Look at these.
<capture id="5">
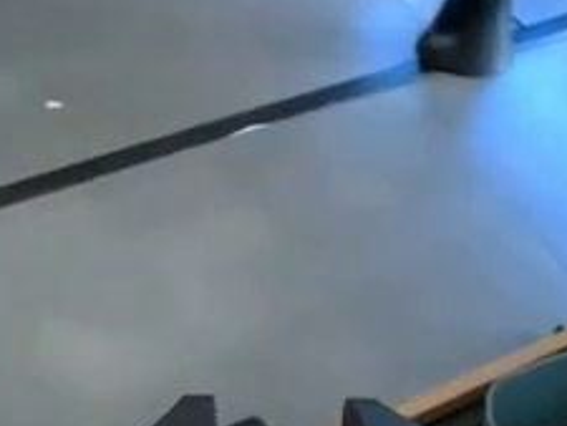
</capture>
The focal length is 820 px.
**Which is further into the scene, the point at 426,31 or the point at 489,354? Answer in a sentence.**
Of the pair the point at 426,31 and the point at 489,354, the one farther out is the point at 426,31.

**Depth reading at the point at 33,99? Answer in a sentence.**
Looking through the camera, the point at 33,99 is about 2.03 metres away.

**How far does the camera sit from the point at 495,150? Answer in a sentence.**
The point at 495,150 lies at roughly 2.06 metres from the camera.

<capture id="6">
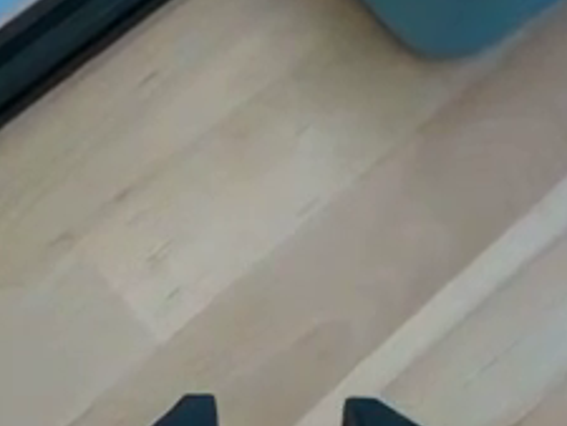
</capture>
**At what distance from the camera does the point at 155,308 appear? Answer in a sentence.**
The photo places the point at 155,308 at a depth of 0.26 metres.

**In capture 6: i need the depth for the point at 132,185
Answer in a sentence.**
From the look of it, the point at 132,185 is 0.28 metres from the camera.

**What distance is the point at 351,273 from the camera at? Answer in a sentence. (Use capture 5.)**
The point at 351,273 has a depth from the camera of 1.69 metres.

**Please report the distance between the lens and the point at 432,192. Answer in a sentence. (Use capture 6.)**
The range from the camera to the point at 432,192 is 0.29 metres.

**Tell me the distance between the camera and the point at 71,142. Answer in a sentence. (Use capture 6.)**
The point at 71,142 has a depth from the camera of 0.28 metres.

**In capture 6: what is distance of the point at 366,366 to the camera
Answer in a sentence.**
The distance between the lens and the point at 366,366 is 0.26 metres.

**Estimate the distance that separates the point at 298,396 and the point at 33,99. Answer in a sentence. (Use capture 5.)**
From the point at 298,396 to the point at 33,99 it is 1.07 metres.

